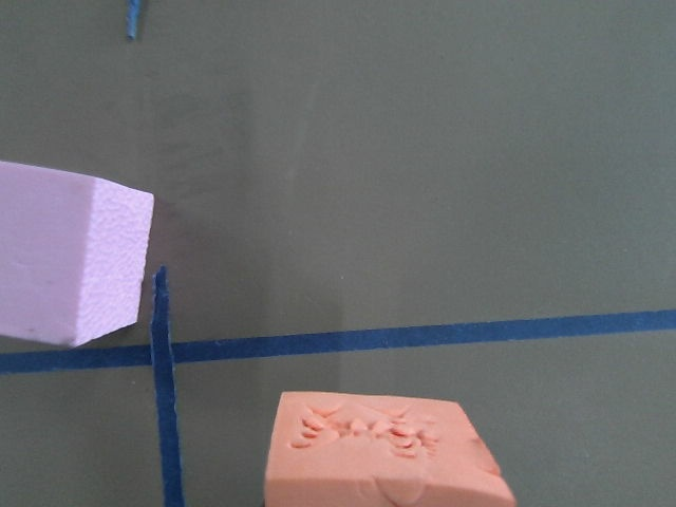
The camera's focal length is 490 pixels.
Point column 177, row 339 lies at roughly 9.1 inches from the camera.
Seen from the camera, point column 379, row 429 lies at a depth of 5.4 inches.
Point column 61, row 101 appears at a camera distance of 8.8 inches.
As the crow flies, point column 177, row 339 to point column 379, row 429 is 5.0 inches.
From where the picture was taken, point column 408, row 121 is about 9.2 inches away.
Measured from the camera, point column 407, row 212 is 9.2 inches away.
